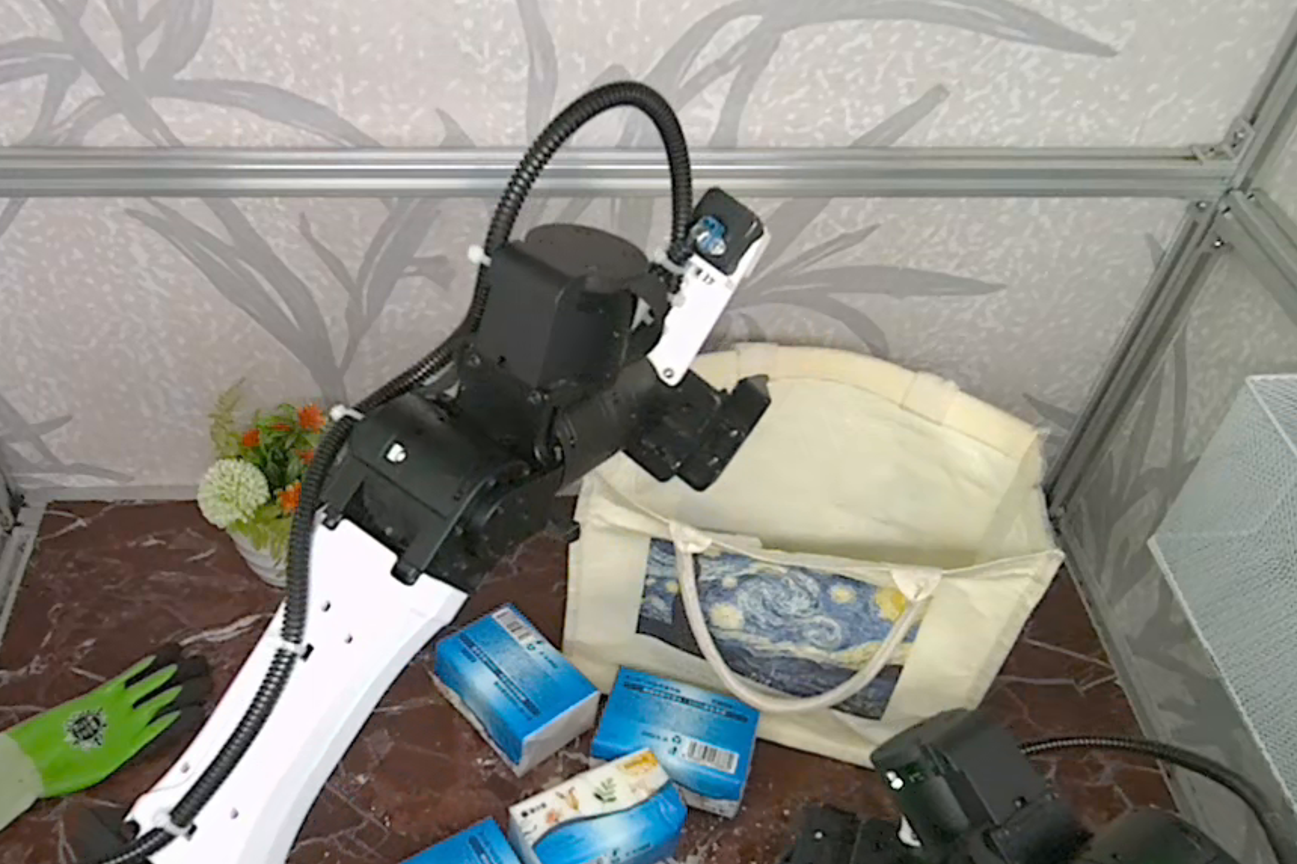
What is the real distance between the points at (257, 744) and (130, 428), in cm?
80.8
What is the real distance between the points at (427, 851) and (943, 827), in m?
0.434
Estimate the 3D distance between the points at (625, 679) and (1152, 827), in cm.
50.9
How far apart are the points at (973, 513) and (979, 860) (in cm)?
47.4
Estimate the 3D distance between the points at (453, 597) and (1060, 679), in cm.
82.1
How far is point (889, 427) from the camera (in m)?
0.964
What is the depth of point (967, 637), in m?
0.874
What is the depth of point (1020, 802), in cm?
55.1
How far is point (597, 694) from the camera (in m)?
0.995
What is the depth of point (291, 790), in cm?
50.8
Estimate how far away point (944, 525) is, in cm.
95.7
